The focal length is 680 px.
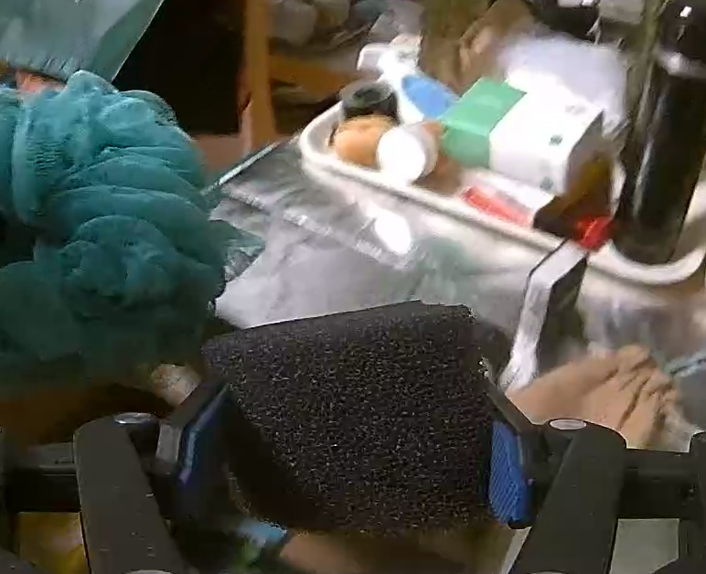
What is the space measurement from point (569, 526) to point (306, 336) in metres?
0.071

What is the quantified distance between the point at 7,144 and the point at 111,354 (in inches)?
3.44

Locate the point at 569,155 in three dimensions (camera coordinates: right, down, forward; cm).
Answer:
(18.8, -11.2, 56.7)

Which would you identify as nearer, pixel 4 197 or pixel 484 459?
pixel 484 459

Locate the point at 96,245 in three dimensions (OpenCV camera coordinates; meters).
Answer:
(-0.088, -0.013, 0.225)

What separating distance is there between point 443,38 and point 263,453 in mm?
711

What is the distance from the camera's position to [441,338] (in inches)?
4.99

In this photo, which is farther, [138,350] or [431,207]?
[431,207]

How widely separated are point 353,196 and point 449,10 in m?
0.252

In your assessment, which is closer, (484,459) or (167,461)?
(167,461)

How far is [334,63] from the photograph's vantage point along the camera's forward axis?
109.9 centimetres

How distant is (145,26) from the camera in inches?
29.55

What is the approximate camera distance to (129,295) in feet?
0.760

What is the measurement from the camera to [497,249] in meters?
0.617

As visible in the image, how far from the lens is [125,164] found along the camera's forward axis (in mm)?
233

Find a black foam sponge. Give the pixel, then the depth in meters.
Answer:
(360,406), 0.126 meters

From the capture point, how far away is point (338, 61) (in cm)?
110.4

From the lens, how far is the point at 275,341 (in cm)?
13.2
